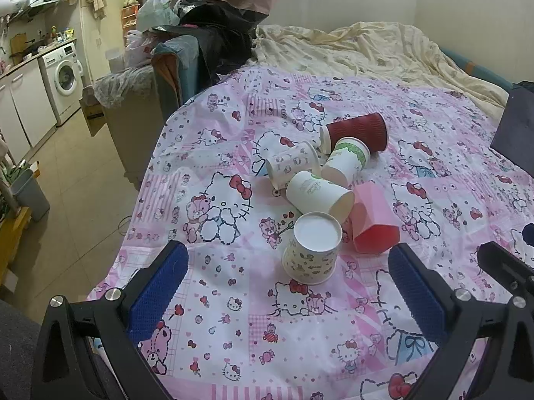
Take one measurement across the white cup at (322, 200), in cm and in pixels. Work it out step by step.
Actual span ≈ 9.6 cm
Edge pixels: (287, 185), (350, 212)
Apparent span = √((350 - 287)² + (212 - 185)²) = 69 px
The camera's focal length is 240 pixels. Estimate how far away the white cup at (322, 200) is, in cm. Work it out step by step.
Distance from the camera = focal length · actual span / apparent span = 240 · 9.6 / 69 = 33.4 cm
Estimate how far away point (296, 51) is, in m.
1.17
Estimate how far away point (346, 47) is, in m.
1.28
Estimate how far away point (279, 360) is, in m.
0.18
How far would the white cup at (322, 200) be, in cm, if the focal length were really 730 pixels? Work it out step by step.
Distance from the camera = focal length · actual span / apparent span = 730 · 9.6 / 69 = 101.6 cm
